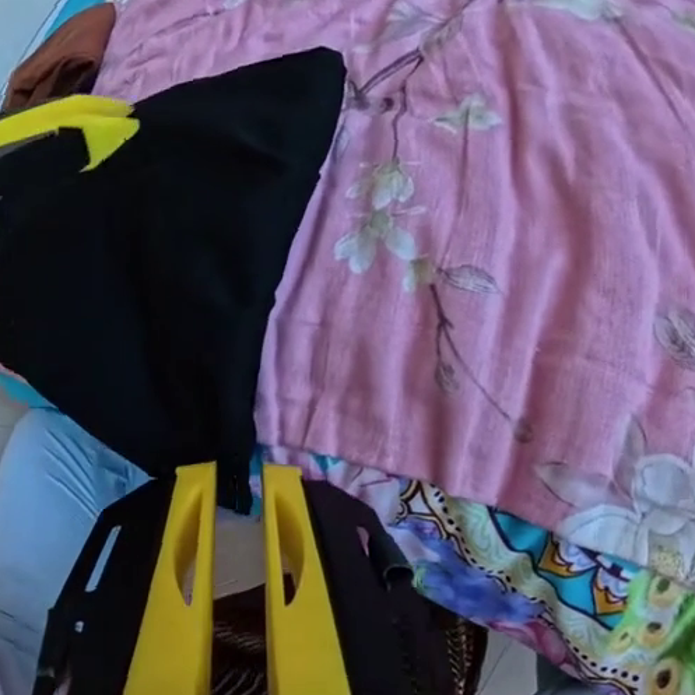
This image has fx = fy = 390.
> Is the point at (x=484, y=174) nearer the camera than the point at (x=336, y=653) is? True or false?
False
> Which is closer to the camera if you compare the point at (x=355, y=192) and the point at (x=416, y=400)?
The point at (x=416, y=400)
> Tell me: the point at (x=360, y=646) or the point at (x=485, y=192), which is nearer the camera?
The point at (x=360, y=646)
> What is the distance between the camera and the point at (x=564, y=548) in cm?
17.7 centimetres
